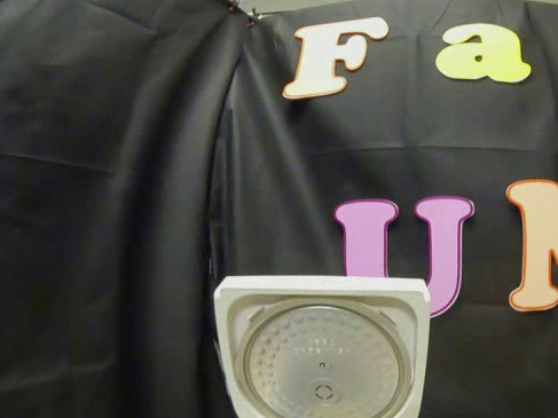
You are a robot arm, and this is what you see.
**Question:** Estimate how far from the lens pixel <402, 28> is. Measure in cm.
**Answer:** approx. 91.6 centimetres

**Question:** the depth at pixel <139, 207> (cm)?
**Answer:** approx. 73.4 centimetres

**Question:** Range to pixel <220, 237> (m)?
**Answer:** approx. 0.895 metres

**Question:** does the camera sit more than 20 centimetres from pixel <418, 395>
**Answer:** yes

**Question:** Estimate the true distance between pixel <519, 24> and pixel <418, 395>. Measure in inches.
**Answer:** approx. 42.9 inches

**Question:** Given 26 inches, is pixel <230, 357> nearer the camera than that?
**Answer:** yes

